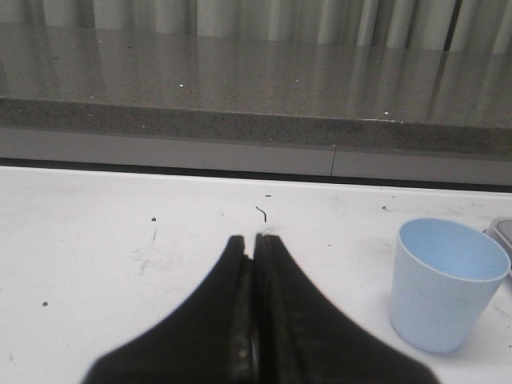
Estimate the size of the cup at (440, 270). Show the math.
Actual size ≈ 10.2 cm
Edge pixels: (400, 334), (468, 227)
Size in pixels = √((468 - 400)² + (334 - 227)²) = 127 px
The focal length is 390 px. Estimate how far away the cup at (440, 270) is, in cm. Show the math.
Distance from the camera = focal length × actual size / size in pixels = 390 × 10.2 / 127 = 31.3 cm
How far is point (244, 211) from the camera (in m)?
0.475
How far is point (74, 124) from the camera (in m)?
0.521
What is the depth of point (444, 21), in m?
1.054
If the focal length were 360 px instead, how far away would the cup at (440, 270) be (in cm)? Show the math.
Distance from the camera = focal length × actual size / size in pixels = 360 × 10.2 / 127 = 28.9 cm
